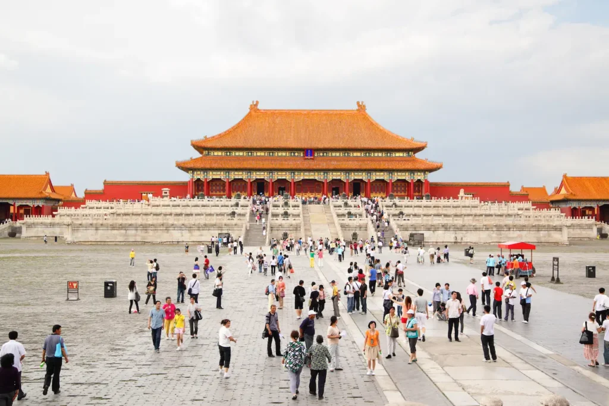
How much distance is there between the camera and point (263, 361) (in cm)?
1310

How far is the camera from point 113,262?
34625 mm

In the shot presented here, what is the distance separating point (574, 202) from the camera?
242ft

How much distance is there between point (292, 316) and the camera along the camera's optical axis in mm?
18172

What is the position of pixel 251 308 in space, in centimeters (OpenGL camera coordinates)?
(-171, -341, -1969)

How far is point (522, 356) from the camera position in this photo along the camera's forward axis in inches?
519

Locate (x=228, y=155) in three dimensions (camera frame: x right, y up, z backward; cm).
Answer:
(-950, 588, -7544)

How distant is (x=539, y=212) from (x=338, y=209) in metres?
18.7

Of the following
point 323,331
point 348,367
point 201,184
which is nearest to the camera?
point 348,367

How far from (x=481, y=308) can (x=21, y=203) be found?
65.7m

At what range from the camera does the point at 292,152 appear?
249ft

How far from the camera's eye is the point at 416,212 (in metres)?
56.2

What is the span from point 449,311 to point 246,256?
23.4m

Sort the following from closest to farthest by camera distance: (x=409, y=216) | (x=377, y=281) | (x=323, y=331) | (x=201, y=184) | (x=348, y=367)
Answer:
(x=348, y=367), (x=323, y=331), (x=377, y=281), (x=409, y=216), (x=201, y=184)

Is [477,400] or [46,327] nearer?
[477,400]

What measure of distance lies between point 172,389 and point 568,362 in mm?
8085

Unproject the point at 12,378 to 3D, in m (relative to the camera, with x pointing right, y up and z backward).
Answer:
(-4.28, -2.57, -8.90)

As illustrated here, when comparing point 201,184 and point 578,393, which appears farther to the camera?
point 201,184

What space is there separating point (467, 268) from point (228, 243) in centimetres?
2129

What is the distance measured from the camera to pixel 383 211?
56.1 meters

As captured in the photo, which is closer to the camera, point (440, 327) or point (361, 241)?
point (440, 327)

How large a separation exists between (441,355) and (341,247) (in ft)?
76.8

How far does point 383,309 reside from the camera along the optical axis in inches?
759
